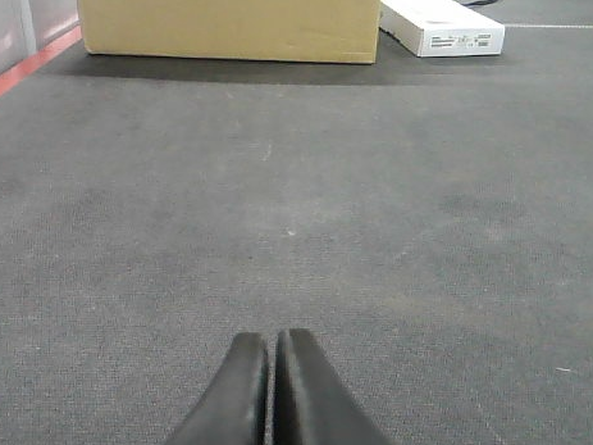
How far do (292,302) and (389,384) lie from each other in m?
0.091

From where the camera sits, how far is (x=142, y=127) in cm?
71.0

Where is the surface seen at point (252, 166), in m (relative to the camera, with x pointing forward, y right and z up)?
(0.620, -0.043, 0.056)

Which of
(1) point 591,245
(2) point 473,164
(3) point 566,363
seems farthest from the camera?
(2) point 473,164

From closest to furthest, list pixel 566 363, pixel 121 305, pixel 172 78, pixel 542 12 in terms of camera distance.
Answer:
pixel 566 363 < pixel 121 305 < pixel 172 78 < pixel 542 12

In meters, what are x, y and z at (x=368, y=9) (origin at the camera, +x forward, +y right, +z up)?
(0.944, 0.106, 0.316)

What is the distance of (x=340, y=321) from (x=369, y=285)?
0.151 ft

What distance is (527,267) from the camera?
462mm

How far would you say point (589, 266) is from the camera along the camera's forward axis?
1.522 feet

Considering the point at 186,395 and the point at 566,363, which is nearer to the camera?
the point at 186,395

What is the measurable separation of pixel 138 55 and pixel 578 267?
75.3 cm

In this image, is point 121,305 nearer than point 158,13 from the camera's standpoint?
Yes

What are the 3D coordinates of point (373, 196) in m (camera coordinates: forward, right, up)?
(0.560, 0.068, 0.023)

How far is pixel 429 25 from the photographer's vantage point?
103.7cm

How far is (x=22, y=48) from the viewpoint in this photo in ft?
3.378

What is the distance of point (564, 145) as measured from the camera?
685mm

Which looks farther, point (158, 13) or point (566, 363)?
point (158, 13)

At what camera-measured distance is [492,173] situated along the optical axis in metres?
0.610

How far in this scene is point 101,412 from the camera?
324 millimetres

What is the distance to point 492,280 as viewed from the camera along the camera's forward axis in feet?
1.459

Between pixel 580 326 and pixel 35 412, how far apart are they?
320 mm

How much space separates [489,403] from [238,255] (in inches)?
7.99

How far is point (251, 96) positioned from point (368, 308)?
19.00 inches
